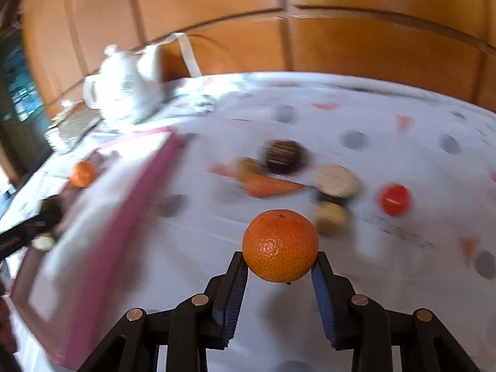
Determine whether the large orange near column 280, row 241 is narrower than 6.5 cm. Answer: yes
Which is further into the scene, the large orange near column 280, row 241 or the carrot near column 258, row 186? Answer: Between the large orange near column 280, row 241 and the carrot near column 258, row 186, the greater distance from the camera belongs to the carrot.
